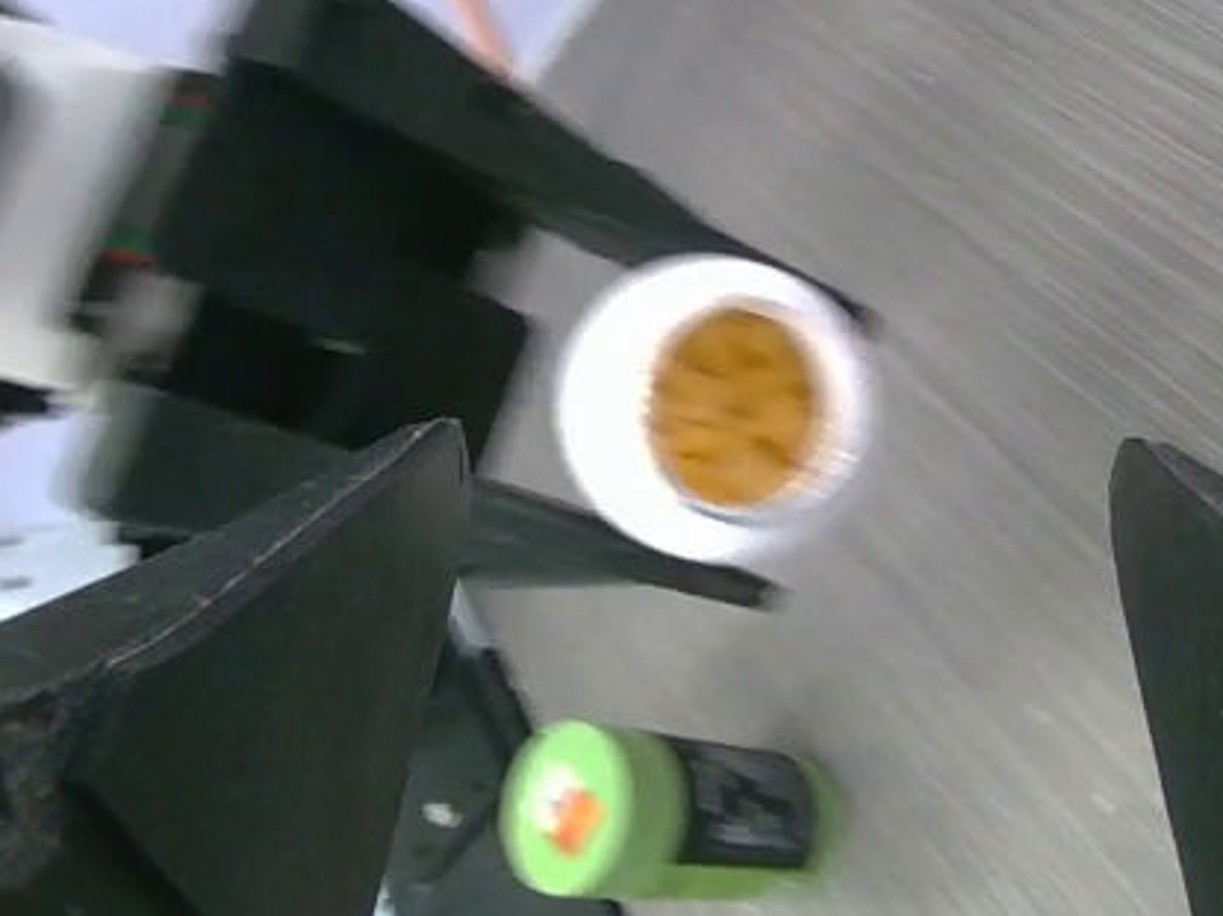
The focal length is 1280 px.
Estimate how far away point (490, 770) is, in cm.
54.4
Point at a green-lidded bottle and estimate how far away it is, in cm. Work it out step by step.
Location: (643, 811)
Opposite edges: (665, 899), (674, 738)
Span in the image = √((674 - 665)² + (899 - 738)²) = 161 px
True span ≈ 4.8 cm
Depth = focal length × true span / span in the image = 1280 × 4.8 / 161 = 38.2 cm
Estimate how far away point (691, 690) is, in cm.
50.3
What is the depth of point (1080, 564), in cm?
42.1
